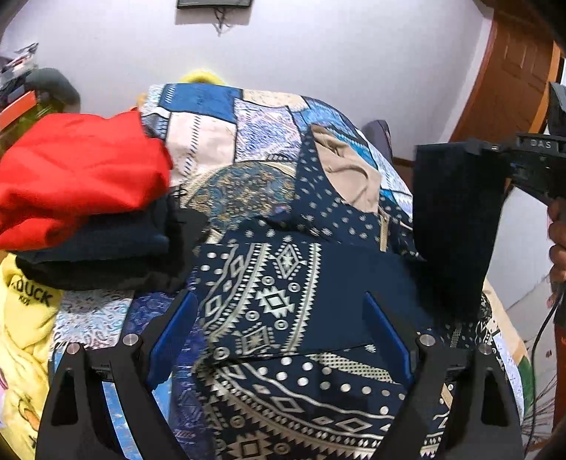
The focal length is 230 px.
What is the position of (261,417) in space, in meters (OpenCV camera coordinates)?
(-0.017, 0.150, 0.136)

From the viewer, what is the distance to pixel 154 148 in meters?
0.23

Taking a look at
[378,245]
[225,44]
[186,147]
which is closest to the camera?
[378,245]

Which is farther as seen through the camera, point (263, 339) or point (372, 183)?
point (372, 183)

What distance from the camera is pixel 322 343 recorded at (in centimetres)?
19.9

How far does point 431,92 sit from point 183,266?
201.7 centimetres

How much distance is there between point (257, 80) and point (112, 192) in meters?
1.28

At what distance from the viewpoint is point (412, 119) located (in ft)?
4.85

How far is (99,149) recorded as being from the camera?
175 millimetres

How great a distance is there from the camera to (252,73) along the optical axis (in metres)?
1.08

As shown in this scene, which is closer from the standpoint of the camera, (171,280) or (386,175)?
(171,280)

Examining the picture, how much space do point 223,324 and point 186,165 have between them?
365 millimetres

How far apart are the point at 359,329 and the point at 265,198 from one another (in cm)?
23.5

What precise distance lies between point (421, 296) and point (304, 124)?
0.51 meters

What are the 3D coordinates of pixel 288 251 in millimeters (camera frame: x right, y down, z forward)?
(7, 26, 275)

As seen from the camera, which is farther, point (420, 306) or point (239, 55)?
point (239, 55)

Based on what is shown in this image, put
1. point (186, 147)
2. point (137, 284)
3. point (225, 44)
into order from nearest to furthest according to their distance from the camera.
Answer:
point (137, 284) < point (186, 147) < point (225, 44)

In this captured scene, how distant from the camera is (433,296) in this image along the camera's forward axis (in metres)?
0.28

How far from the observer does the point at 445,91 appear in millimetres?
1276

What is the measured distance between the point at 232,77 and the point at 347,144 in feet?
3.33

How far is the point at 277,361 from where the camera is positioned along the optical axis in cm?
18.2

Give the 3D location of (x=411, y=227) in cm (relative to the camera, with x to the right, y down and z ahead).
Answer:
(23.2, -0.4, 36.5)

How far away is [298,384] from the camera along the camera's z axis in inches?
6.49
